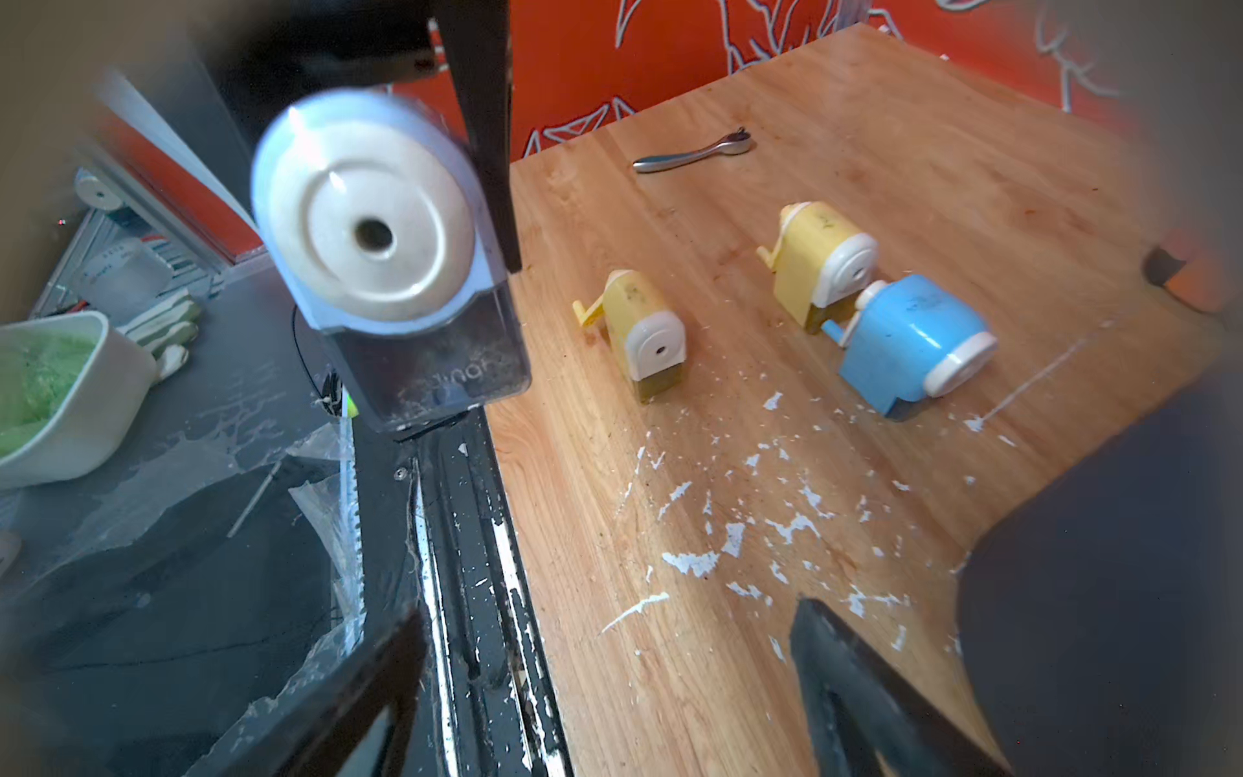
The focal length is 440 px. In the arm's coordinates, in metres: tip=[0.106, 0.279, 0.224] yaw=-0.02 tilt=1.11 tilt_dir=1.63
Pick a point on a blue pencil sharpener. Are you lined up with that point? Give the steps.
Blue pencil sharpener: at (377, 228)
Going straight down, the gripper lands at: (664, 692)
Offset right in the image ≈ -0.049 m
Offset up in the image ≈ 0.073 m
Image right, in the arm's axes = (cos(yaw), sin(yaw)) = (cos(-0.02), sin(-0.02)) = (1.000, -0.020)
Image up, in the arm's axes = (-sin(yaw), cos(yaw)) = (0.020, 1.000)
Move = offset right × image right + offset up × image up = -0.049 × (1.000, -0.020) + 0.073 × (0.020, 1.000) = (-0.048, 0.074) m
Goal = tip + move = (0.106, 0.279) + (-0.048, 0.074) = (0.058, 0.353) m
Distance to move = √((-0.048)² + 0.074²) = 0.088 m
Lined up (within 0.02 m)? 0.088 ≥ 0.02, so no
